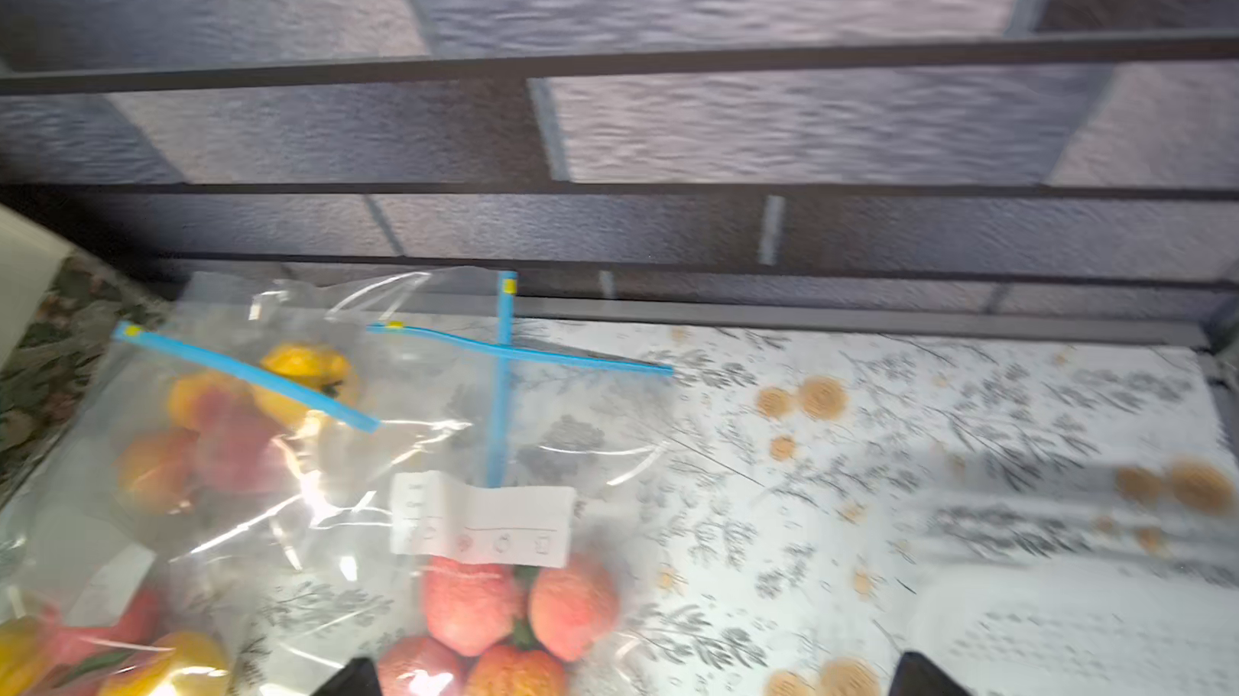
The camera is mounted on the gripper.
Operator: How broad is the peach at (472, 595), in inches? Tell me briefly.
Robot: Around 2.7 inches, I'd say.
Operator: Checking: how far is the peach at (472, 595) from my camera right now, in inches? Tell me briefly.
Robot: 13.6 inches from the camera.
